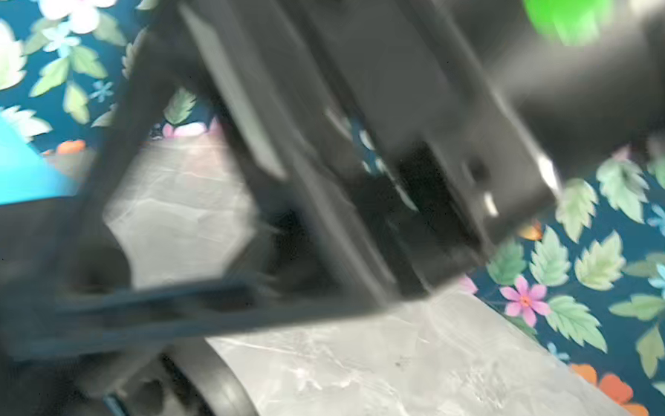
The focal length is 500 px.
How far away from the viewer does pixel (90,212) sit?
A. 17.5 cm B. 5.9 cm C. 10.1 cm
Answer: C
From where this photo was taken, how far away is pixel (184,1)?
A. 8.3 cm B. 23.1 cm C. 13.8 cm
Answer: A
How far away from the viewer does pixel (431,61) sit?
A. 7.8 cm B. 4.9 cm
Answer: A
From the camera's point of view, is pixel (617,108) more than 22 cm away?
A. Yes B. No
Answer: B
